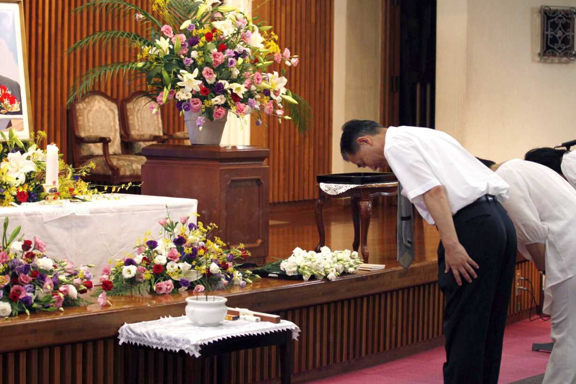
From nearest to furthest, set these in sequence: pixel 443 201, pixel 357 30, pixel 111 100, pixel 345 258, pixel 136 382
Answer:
pixel 443 201
pixel 136 382
pixel 345 258
pixel 111 100
pixel 357 30

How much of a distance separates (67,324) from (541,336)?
5.00 metres

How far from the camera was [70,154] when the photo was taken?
1507 cm

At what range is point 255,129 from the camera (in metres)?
16.8

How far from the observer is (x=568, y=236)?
22.9 feet

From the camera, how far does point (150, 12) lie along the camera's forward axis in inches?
643

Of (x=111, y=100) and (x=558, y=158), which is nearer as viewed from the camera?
(x=558, y=158)

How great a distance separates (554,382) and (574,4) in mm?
11413

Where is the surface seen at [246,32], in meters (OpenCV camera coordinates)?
(-0.23, -0.88, 9.69)

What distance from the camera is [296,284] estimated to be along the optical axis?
8.73 meters

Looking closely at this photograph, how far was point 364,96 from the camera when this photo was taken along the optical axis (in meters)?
18.9

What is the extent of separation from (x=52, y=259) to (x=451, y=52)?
1025cm

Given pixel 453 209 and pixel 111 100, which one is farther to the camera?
pixel 111 100

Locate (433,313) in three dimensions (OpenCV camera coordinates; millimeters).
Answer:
(882, 739, 10723)

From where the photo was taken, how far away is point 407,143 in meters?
6.41

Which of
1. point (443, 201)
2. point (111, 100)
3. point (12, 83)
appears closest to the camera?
point (443, 201)

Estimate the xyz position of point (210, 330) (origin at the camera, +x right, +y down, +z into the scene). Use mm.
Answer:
(-302, 538, 6834)

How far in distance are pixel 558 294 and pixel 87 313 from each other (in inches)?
74.6

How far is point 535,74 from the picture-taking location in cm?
1786

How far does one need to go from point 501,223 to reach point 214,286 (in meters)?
2.20

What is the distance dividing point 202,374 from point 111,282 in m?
0.66

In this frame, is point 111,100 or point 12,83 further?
point 111,100

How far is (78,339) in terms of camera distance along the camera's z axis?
705cm
